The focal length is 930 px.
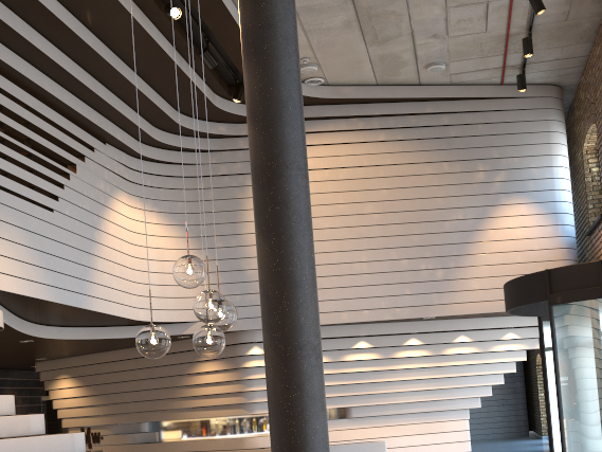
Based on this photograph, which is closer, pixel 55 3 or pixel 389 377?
pixel 55 3

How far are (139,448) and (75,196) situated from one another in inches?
233

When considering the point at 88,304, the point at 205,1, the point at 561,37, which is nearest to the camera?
the point at 205,1

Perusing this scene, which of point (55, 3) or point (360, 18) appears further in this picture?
point (360, 18)

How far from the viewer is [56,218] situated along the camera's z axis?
10.8 m

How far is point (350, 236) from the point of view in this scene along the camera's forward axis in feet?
46.2

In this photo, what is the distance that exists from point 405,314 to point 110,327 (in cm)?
435

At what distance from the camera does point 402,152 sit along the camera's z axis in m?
14.4

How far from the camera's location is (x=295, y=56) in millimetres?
6235

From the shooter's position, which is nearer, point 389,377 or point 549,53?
point 549,53

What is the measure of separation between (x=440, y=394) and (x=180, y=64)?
6.86 metres

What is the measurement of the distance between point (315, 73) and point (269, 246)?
7889 mm

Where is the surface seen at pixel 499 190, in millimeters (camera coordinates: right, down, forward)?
(3011, -529, 14334)

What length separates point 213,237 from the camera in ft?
45.9

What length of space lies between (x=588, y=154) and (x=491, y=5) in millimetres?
4200

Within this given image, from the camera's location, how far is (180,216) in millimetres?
13956

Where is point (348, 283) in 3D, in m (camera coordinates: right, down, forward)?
(0.71, 0.86, 13.95)

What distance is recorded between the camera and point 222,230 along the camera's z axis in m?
14.0

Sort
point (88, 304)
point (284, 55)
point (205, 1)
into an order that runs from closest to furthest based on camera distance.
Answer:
point (284, 55)
point (205, 1)
point (88, 304)

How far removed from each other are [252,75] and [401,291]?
324 inches

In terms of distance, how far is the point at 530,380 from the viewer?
3043 centimetres

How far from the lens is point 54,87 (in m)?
10.9

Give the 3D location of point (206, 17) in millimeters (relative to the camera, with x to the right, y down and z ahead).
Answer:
(-1059, -2316, 10910)
